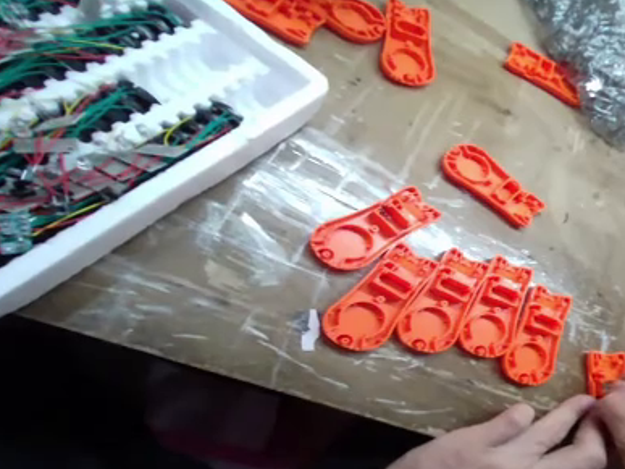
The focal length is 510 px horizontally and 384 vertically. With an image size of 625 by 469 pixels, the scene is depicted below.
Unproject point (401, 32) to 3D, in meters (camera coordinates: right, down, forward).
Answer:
(0.066, -0.192, 0.384)

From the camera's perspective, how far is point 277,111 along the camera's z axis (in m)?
0.294

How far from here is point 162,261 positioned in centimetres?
29.5

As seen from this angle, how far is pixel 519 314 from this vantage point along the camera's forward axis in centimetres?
32.1

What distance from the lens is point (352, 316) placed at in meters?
0.299

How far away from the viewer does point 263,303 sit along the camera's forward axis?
29.7cm

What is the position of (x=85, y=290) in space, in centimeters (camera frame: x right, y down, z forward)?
(-10.1, 3.7, 28.4)

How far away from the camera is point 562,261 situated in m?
0.356

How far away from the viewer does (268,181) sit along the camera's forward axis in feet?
1.064

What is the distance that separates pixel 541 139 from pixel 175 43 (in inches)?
10.39

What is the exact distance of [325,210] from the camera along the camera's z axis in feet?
1.070

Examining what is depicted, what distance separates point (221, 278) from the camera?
0.298 m

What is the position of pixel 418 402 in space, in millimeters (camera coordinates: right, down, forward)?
(61, 133, 293)
